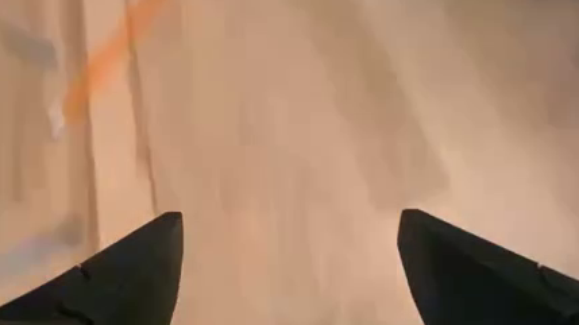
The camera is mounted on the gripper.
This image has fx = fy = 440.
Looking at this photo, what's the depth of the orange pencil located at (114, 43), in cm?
I'd estimate 37.5cm.

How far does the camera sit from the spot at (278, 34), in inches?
That's 13.5in.

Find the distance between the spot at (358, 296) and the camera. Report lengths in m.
Roughly 0.256m.

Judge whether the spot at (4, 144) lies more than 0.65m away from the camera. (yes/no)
no

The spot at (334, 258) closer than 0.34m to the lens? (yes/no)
yes

